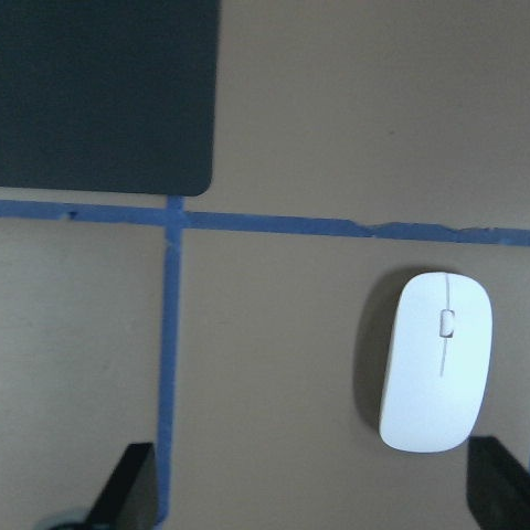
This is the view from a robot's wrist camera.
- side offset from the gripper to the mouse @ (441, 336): 8.2 cm to the right.
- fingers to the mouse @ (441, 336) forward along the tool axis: 12.5 cm.
